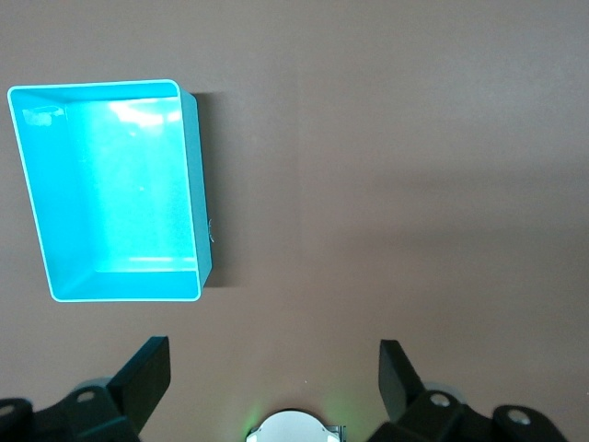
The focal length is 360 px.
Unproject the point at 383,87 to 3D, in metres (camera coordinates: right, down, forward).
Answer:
(0.135, -0.215, 0.557)

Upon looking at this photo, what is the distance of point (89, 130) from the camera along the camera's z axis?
591 millimetres

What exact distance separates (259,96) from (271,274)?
0.303 m

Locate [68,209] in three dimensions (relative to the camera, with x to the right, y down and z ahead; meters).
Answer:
(-0.388, -0.026, 0.600)

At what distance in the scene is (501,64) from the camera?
1.779 ft

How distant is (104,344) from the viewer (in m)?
0.687

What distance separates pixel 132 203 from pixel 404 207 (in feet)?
1.531

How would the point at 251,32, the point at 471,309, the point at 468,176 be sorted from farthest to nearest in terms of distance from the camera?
the point at 471,309, the point at 468,176, the point at 251,32

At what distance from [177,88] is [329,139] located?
9.52 inches

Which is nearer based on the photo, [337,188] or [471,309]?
[337,188]

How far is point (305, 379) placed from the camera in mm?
689

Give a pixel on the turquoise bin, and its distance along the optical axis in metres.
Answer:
[192,184], 0.551 metres

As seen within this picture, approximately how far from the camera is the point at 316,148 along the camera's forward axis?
1.913 feet

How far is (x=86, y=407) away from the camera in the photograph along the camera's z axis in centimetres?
10.1

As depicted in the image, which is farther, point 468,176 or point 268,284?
point 268,284

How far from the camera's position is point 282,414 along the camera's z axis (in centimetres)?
70.0

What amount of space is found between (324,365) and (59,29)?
0.725 metres

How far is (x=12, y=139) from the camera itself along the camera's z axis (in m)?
0.600
